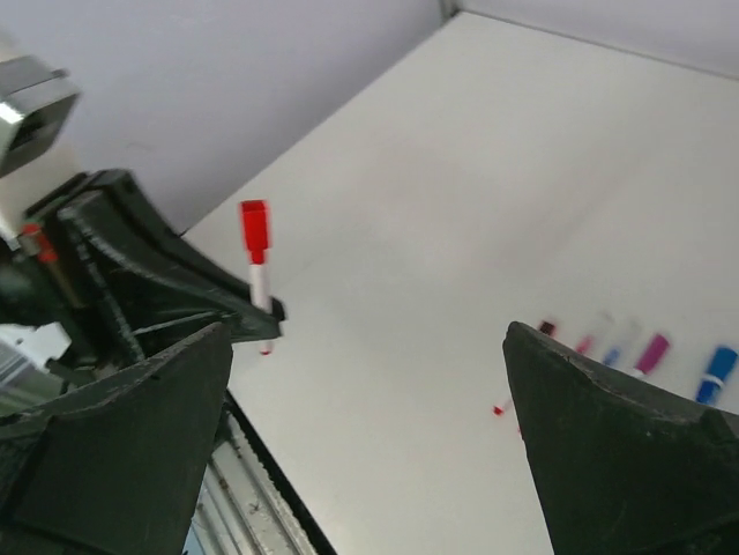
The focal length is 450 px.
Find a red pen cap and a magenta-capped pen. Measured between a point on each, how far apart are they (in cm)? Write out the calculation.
Red pen cap: at (255, 216), depth: about 22.2 cm
Magenta-capped pen: at (658, 347), depth: about 40.2 cm
Gap across the image: about 32.8 cm
Depth gap = 40.2 - 22.2 = 18.0 cm
Straight-line distance = sqrt(gap across the image^2 + depth gap^2) = sqrt(32.8^2 + 18.0^2) = 37.4 cm
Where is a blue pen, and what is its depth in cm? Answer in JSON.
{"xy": [722, 364], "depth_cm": 37.8}
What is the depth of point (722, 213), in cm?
46.1
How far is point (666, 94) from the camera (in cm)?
57.0
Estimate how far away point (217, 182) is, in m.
0.77
